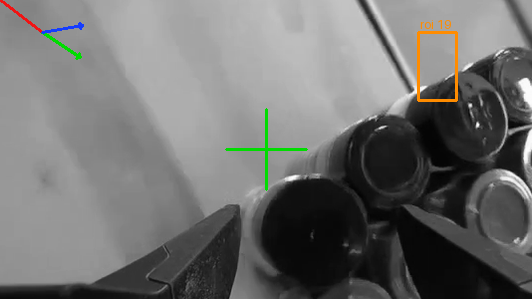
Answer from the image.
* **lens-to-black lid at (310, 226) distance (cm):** 12.2
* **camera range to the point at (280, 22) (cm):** 26.0
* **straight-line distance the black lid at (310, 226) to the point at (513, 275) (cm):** 7.3
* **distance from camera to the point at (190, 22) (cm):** 24.7
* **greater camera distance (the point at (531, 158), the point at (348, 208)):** point at (531, 158)
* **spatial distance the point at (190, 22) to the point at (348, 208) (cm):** 19.0
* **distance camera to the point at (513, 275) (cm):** 5.6
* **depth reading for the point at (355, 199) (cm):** 12.8
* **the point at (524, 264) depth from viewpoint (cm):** 6.0
